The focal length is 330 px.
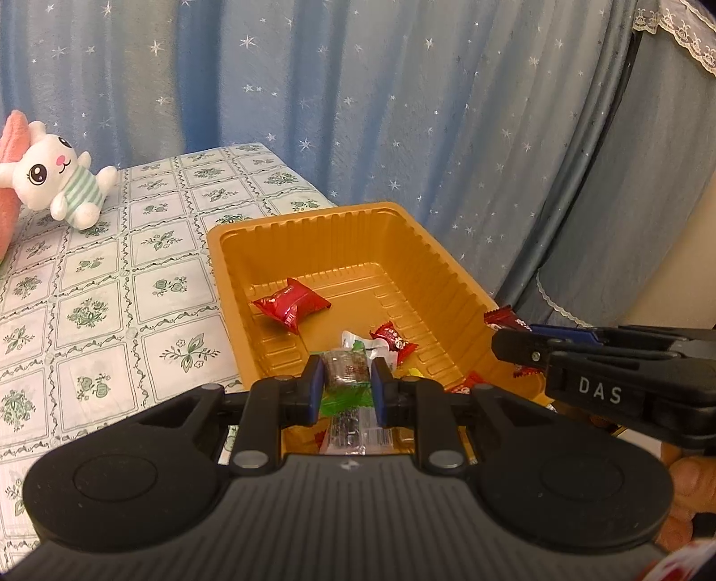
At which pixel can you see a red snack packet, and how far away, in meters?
[291, 304], 0.285 meters

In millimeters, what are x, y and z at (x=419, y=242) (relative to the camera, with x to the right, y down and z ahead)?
(72, -41, 334)

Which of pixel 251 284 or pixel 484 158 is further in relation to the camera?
pixel 484 158

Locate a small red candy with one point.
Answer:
(394, 342)

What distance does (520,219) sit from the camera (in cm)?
101.8

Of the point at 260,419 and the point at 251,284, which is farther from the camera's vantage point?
the point at 251,284

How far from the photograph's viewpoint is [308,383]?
0.347 ft

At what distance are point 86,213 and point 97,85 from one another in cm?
36.9

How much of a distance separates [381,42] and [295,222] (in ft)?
1.76

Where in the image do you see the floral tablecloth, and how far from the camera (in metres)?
[112, 286], 0.297 metres

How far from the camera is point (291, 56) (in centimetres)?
55.3

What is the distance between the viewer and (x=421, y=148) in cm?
74.7

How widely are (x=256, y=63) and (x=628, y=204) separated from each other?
1008 mm

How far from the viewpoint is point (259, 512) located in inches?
1.77

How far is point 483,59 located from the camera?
686 millimetres

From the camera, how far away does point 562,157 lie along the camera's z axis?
0.84 metres

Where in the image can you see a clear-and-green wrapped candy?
(347,371)

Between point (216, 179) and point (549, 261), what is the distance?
107.3cm

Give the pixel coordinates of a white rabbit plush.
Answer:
[58,179]

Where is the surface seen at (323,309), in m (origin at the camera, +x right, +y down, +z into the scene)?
(-0.025, 0.026, 0.325)

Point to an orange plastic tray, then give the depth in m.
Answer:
(403,250), 0.355 m

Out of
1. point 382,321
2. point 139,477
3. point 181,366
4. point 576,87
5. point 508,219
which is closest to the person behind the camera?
point 139,477

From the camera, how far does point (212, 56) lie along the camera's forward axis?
52.0 cm
